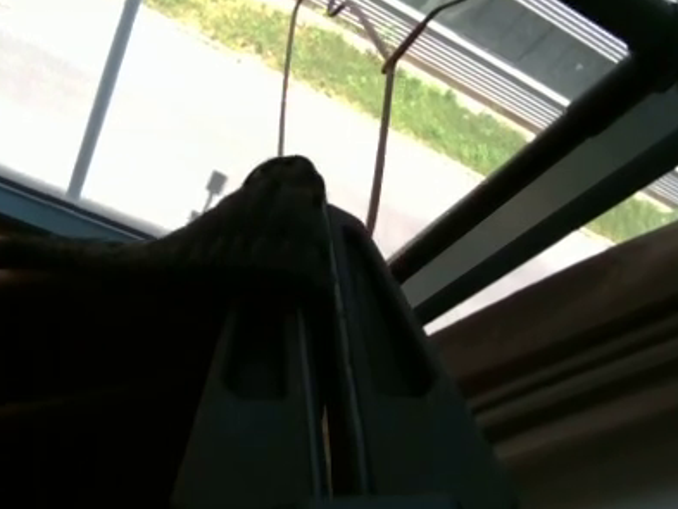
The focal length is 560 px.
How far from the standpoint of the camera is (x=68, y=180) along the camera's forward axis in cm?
139.1

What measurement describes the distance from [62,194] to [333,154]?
28.28 inches

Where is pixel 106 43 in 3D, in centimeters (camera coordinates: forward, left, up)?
(110.3, 48.6, 44.1)

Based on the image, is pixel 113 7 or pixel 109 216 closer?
pixel 113 7

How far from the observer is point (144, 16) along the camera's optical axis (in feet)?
3.51

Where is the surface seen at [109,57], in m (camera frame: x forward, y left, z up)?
(1.129, 0.489, 0.421)

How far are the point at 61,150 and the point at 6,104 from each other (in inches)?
6.48

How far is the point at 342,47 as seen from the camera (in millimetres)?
1127

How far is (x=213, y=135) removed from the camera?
1303mm

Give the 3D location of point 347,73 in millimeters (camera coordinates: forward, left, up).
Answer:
(1174, -15, 379)

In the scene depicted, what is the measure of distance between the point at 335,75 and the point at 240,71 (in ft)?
0.66

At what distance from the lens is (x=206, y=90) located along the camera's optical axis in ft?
3.97

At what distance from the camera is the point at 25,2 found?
1.03 m

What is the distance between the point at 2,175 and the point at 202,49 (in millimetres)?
651

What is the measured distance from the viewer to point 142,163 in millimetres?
1362

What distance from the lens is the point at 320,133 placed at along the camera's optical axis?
1.30 meters

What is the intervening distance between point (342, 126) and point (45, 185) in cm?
78.4

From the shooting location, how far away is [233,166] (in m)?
1.36

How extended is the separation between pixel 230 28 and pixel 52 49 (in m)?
0.40
